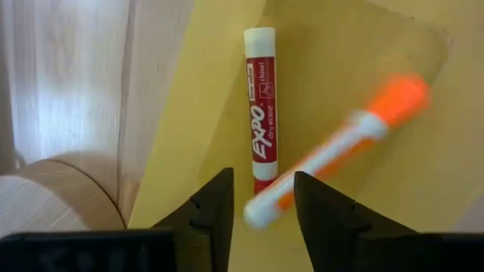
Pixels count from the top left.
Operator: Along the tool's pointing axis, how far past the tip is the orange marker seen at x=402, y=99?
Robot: Estimated 5.9 centimeters.
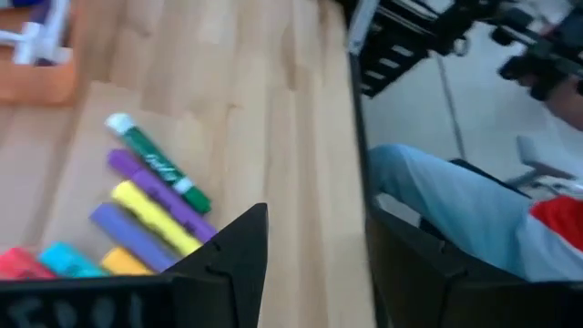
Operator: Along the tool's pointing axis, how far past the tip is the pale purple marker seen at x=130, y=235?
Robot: Estimated 10.9 centimeters.
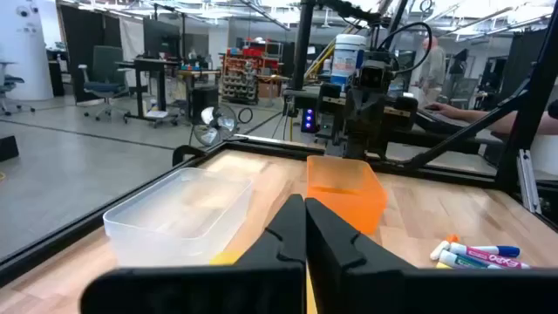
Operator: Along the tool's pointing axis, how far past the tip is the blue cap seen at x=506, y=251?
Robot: Estimated 21.8 centimeters.
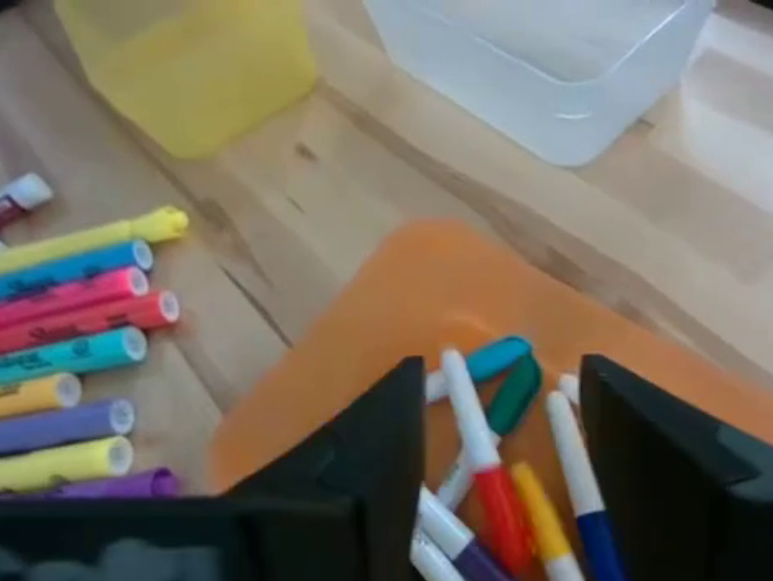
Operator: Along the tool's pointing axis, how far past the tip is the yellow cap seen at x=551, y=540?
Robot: Estimated 5.8 centimeters.
